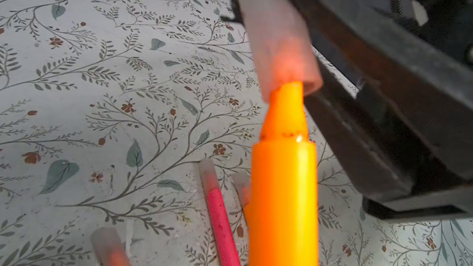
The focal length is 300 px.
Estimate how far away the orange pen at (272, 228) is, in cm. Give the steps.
Physical size ≈ 1.5 cm
Edge pixels: (249, 228), (317, 228)
Apparent size = 317 - 249 = 68 px
Distance from the camera = focal length · physical size / apparent size = 300 · 1.5 / 68 = 6.6 cm
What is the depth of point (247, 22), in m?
0.08
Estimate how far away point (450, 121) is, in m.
0.07
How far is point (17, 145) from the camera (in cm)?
24.3
